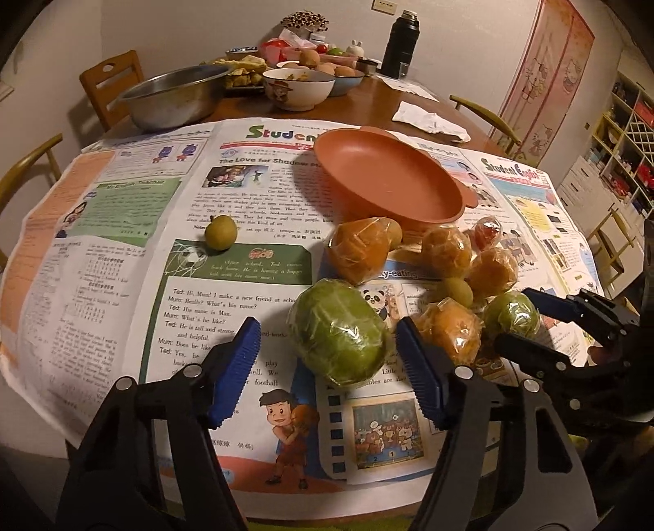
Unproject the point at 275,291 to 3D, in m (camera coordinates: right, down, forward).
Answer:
(-0.031, 0.018, 0.153)

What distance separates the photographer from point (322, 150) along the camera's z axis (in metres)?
0.224

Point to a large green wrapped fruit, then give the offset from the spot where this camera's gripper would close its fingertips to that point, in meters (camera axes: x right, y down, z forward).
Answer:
(339, 331), offset (0.006, -0.005, -0.028)

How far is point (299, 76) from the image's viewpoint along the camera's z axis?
1.155ft

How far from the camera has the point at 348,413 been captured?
113mm

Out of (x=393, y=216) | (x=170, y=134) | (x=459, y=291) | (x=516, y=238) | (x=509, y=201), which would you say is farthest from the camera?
(x=509, y=201)

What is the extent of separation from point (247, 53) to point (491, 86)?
4.837 feet

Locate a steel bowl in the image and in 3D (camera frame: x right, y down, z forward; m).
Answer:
(176, 96), at (-0.186, -0.203, 0.220)

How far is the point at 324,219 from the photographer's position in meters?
0.196

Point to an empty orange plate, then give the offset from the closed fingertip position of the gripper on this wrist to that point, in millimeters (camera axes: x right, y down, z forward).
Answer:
[393, 184], offset (66, -111, 106)

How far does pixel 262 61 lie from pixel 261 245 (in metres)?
0.534

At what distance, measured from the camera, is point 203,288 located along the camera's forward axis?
0.145 m

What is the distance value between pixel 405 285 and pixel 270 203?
12.3 centimetres

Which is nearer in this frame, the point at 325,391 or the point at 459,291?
the point at 325,391

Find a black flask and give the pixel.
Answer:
(399, 45)

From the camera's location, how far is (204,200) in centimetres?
19.1

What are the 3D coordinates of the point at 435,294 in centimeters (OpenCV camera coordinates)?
(7.7, 2.4, 16.7)

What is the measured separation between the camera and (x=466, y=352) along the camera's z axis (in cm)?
11.2

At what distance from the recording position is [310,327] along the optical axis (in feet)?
0.345

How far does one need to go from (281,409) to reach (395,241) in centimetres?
13.0
